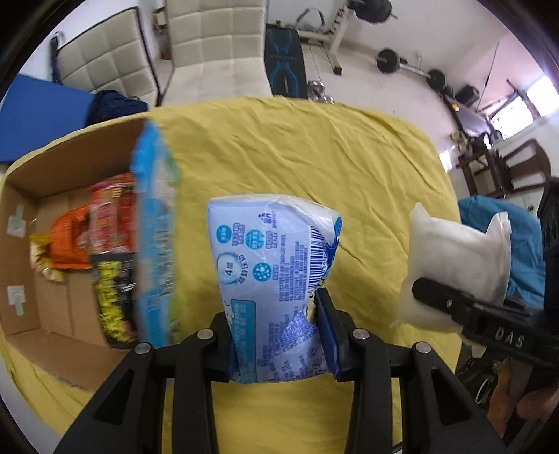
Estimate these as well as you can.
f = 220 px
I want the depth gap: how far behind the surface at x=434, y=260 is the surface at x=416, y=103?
The surface at x=416, y=103 is 1287 millimeters farther back.
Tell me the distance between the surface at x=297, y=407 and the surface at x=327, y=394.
They're about 48 millimeters apart.
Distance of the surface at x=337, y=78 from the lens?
About 1308 millimeters.
